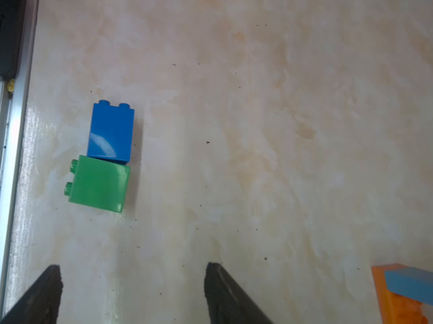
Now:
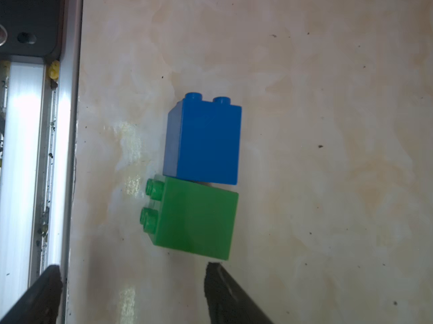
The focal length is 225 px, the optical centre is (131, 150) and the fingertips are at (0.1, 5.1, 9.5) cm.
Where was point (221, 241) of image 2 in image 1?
[114, 198]
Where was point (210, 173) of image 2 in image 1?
[111, 153]
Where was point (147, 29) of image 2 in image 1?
[81, 58]
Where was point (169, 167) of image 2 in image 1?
[87, 151]
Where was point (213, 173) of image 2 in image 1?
[113, 153]
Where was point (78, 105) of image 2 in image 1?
[27, 110]
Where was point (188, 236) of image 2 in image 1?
[92, 196]
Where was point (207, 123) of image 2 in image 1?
[112, 119]
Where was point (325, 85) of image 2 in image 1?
[211, 99]
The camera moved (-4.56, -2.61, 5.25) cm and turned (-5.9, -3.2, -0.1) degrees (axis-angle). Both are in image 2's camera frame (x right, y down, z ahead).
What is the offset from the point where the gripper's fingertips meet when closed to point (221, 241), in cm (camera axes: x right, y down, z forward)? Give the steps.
In image 1: (114, 198)
Lens distortion: small
Without the rotation = (114, 198) rotated by (5.9, 3.2, 0.1) degrees = (127, 174)
Parallax in x = 127 - 221 = -94 px
Pixels from centre = 127 - 131 = -4 px
Depth = (focal length · move right - pixels from centre · move ahead) / parallax = (225 · (-4.56) - (-4) · 5.25) / (-94) = (-1026 - (-21)) / (-94) = -1005 / (-94) = 10.7 cm
Right of the camera ≈ 4.3 cm
Down from the camera ≈ 4.0 cm
Offset = (right, down, depth) - fingertips = (4.3, 4.0, 10.7) - (0.1, 5.1, 9.5) = (4.2, -1.1, 1.2) cm
Would the fingertips close on that exact spot? no
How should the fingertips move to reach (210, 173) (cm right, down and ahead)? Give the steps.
In image 1: (111, 153)
Lens distortion: small
Without the rotation = (111, 153) rotated by (5.9, 3.2, 0.1) degrees = (124, 130)
Parallax in x = 124 - 210 = -86 px
Pixels from centre = 124 - 131 = -7 px
Depth = (focal length · move right - pixels from centre · move ahead) / parallax = (225 · (-4.56) - (-7) · 5.25) / (-86) = (-1026 - (-36.75)) / (-86) = -989.25 / (-86) = 11.5 cm
Right of the camera = (x - centre x) · depth / focal length = (210 - 131) · 11.5 / 225 = 4.0 cm
Down from the camera = (y - centre y) · depth / focal length = (173 - 150) · 11.5 / 225 = 1.2 cm
Offset = (right, down, depth) - fingertips = (4.0, 1.2, 11.5) - (0.1, 5.1, 9.5) = (3.9, -3.9, 2.0) cm
Would the fingertips close on that exact spot? no
